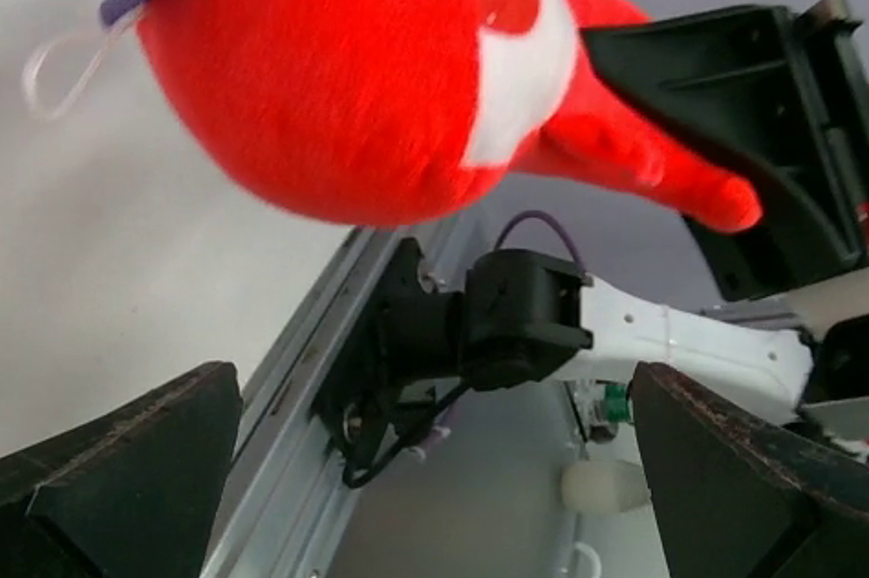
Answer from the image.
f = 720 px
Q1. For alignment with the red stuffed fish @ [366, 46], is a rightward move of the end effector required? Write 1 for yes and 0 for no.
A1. 0

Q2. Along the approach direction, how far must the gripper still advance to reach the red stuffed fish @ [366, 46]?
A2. 7.3 centimeters

